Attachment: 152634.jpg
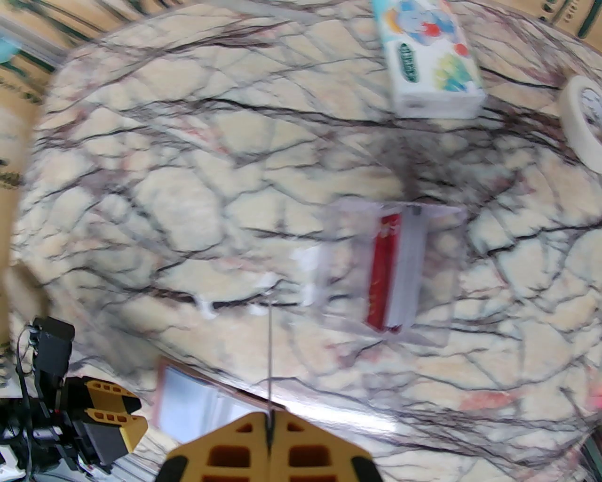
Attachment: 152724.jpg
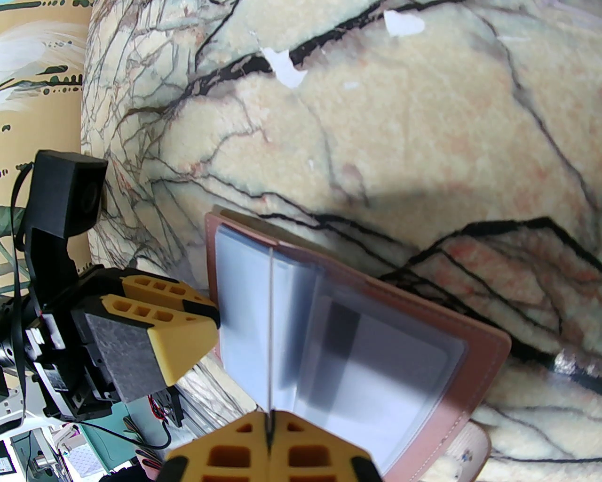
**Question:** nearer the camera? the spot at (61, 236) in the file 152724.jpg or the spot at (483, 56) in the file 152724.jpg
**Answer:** The spot at (483, 56) in the file 152724.jpg.

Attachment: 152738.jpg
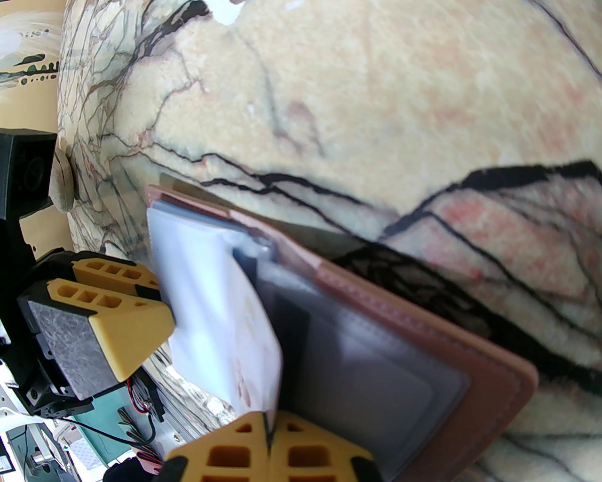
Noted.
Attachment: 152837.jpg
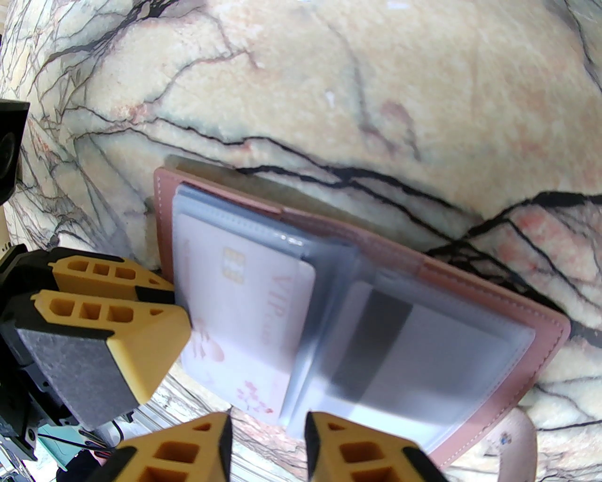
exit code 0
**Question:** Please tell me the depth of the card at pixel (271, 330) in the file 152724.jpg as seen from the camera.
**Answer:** 13.7 cm.

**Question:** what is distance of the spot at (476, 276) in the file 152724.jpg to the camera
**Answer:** 8.2 cm.

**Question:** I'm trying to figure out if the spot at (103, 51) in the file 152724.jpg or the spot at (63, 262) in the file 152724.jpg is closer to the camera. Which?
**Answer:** The spot at (63, 262) in the file 152724.jpg.

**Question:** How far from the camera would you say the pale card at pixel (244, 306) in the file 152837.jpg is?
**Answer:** 10.6 cm.

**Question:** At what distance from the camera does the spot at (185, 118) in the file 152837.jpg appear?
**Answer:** 11.0 cm.

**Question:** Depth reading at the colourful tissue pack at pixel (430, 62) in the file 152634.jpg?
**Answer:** 21.3 cm.

